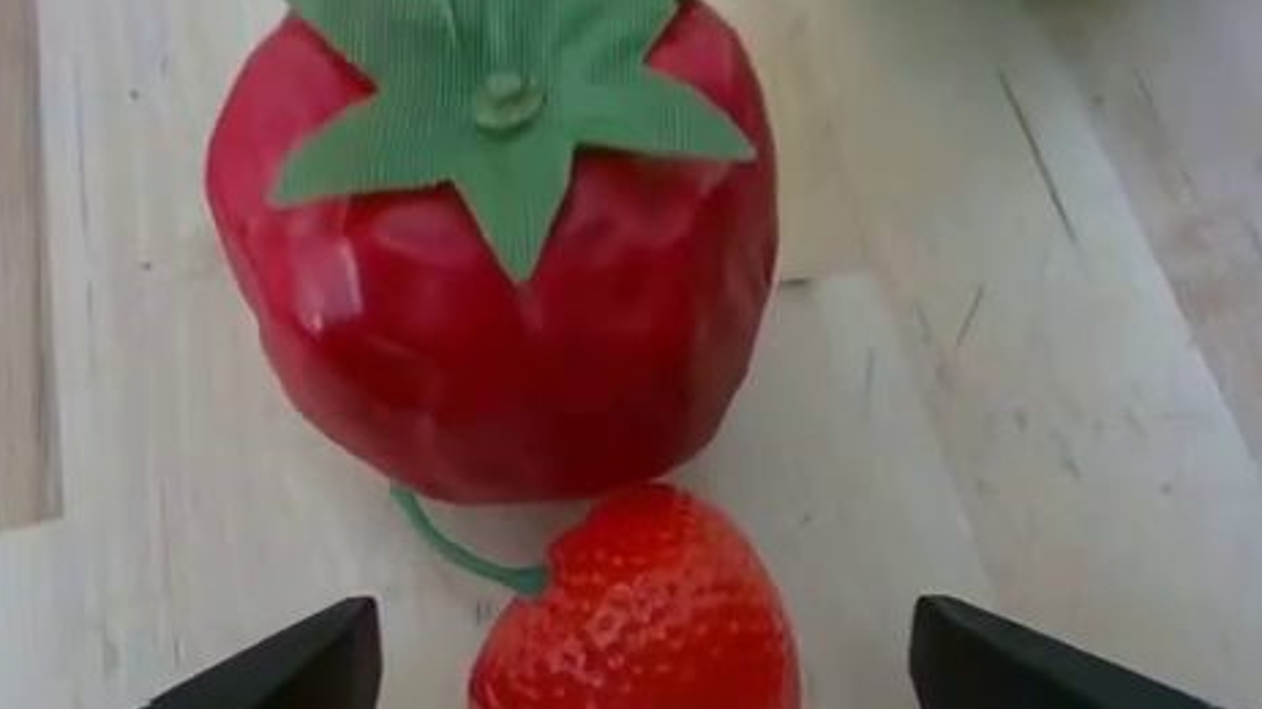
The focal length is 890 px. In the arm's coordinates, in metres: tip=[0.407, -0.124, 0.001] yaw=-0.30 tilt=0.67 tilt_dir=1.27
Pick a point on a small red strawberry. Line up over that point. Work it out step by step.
Small red strawberry: pixel (639, 658)
Going straight down, the gripper lands at: (653, 629)
Gap right in the image: about -0.003 m
Gap up in the image: about -0.005 m
Image right, in the arm's axes = (cos(yaw), sin(yaw)) = (cos(-0.30), sin(-0.30)) = (0.955, -0.296)
Image up, in the arm's axes = (-sin(yaw), cos(yaw)) = (0.296, 0.955)
Move = gap right * image right + gap up * image up = -0.003 * (0.955, -0.296) + (-0.005) * (0.296, 0.955) = (-0.004, -0.004) m
Goal = tip + move = (0.407, -0.124) + (-0.004, -0.004) = (0.403, -0.128) m
Distance to move = sqrt((-0.004)^2 + (-0.004)^2) = 0.006 m
Lined up already (within 0.02 m)? 0.006 < 0.02, so yes
